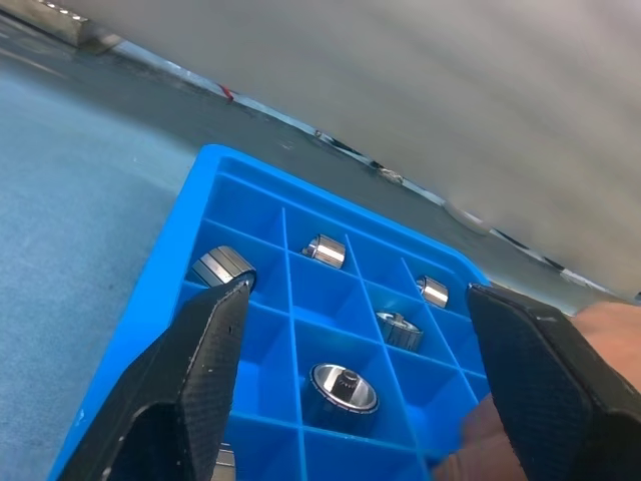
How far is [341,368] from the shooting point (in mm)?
189

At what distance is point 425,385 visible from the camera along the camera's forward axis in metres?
0.218

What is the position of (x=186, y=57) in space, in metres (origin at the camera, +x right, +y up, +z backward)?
(-0.175, 0.243, -0.514)

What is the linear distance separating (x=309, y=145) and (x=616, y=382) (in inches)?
21.04

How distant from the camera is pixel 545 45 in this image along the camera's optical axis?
0.556 meters

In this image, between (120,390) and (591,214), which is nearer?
(120,390)

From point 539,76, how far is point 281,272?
563 mm

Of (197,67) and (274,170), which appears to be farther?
(197,67)

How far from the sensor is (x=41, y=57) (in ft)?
1.226

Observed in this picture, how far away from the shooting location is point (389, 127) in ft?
2.026

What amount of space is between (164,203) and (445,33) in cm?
46.7

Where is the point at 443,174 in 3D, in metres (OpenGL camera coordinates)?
(0.204, 0.115, -0.662)

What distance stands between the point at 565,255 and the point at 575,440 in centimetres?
81.7

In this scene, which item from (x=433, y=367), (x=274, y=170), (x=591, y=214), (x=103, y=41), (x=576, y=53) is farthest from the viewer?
(x=591, y=214)

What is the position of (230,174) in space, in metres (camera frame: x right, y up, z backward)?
(-0.059, 0.045, -0.260)

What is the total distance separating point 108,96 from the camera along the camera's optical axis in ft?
1.236

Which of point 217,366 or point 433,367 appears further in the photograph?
point 433,367

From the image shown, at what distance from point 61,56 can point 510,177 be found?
0.647 m

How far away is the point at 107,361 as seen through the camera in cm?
10.2

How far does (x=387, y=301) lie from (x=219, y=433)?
0.621 feet

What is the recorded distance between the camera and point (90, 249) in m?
0.206

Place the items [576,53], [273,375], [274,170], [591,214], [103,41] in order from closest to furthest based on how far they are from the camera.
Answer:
[273,375], [274,170], [103,41], [576,53], [591,214]

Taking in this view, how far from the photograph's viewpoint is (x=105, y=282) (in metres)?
0.193
